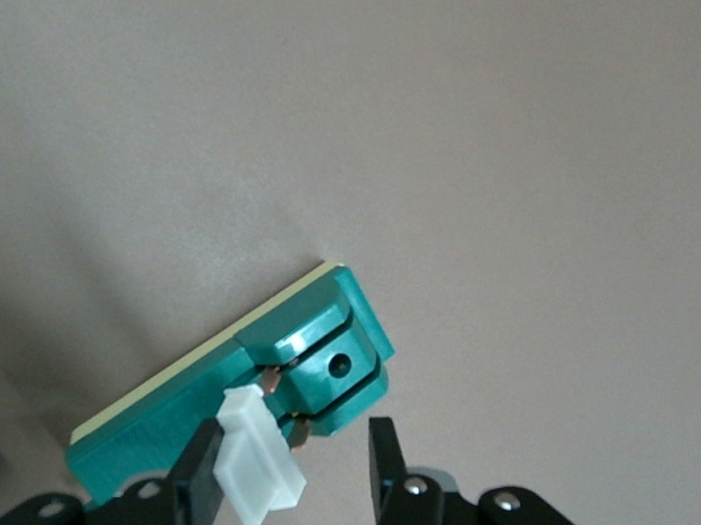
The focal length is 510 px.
(1) Camera-to-white lever near (262, 457) range? I need it in m.
Solution: Approx. 0.147 m.
(2) What width must the gripper clear to close on the white lever near (262, 457)? I need it in m.
Solution: Approx. 0.023 m.
(3) How long is the white lever near (262, 457) from one end to the other? I need it in m.
Solution: Approx. 0.035 m.
